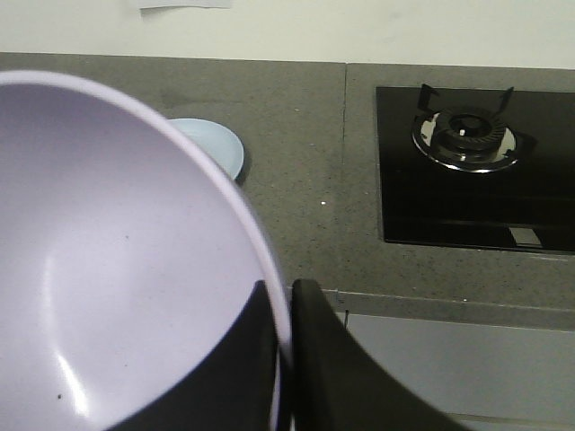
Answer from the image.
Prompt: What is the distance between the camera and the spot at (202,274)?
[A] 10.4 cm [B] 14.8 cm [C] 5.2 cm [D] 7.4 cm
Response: B

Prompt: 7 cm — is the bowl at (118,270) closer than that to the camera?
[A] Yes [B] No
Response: B

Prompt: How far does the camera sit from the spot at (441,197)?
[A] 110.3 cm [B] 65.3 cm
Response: B

